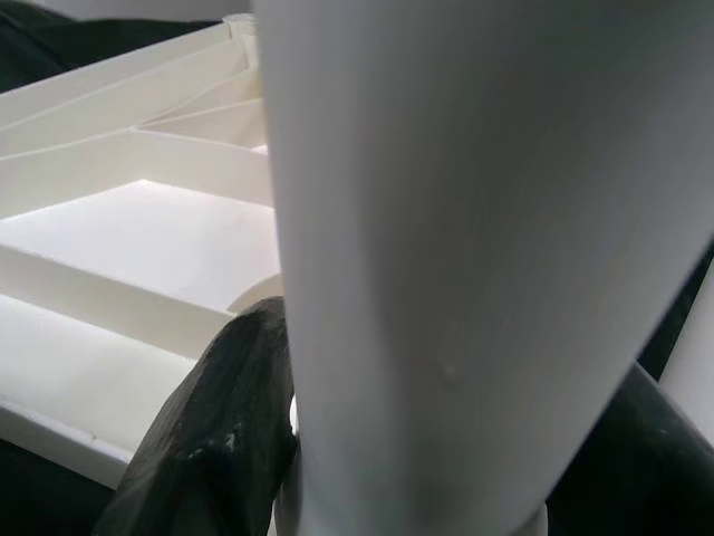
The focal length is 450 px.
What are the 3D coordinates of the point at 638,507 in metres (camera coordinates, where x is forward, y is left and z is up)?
(0.059, -0.037, -0.032)

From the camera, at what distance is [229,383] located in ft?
0.21

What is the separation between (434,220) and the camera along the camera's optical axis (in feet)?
0.16

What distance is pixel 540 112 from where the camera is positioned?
4.4cm

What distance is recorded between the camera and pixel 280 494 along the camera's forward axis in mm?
72

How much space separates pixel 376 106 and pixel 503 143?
0.01 m

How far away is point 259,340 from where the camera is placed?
0.07 metres

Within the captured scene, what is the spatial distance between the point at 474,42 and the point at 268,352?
50 mm

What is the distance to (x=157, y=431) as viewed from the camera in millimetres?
60

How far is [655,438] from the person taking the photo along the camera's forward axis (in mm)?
58

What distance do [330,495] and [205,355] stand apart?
0.03 m

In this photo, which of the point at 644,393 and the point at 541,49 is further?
the point at 644,393

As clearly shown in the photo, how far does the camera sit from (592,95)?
0.144ft

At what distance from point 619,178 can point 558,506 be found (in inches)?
1.82

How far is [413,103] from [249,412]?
1.73 inches

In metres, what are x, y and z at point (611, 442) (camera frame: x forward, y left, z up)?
(0.060, -0.034, -0.024)

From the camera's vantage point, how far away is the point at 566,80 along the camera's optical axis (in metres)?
0.04

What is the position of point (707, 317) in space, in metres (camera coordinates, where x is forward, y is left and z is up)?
(0.198, -0.155, -0.024)

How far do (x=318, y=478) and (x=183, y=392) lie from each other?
0.02 meters

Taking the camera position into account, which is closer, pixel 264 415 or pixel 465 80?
pixel 465 80
